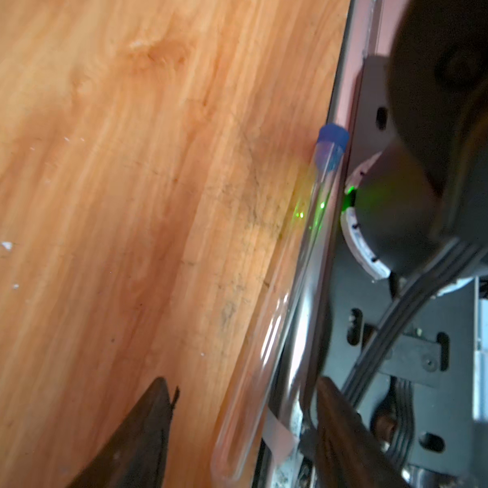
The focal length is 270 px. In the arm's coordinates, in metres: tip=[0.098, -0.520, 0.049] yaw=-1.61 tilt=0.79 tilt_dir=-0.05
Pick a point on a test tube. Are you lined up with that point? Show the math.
Test tube: pixel (268, 329)
Where the gripper would land if lowered vertically: (243, 377)
Offset right in the image ~ 0.012 m
Offset up in the image ~ 0.019 m
Image right, in the arm's axes = (cos(yaw), sin(yaw)) = (cos(-1.61), sin(-1.61)) = (-0.039, -0.999)
Image up, in the arm's axes = (-sin(yaw), cos(yaw)) = (0.999, -0.039)
Move = offset right * image right + offset up * image up = 0.012 * (-0.039, -0.999) + 0.019 * (0.999, -0.039) = (0.019, -0.013) m
Target = tip + move = (0.098, -0.520) + (0.019, -0.013) = (0.117, -0.533) m
Length of the move = sqrt(0.019**2 + (-0.013)**2) = 0.023 m
Lined up (within 0.02 m)? 0.023 >= 0.02, so no
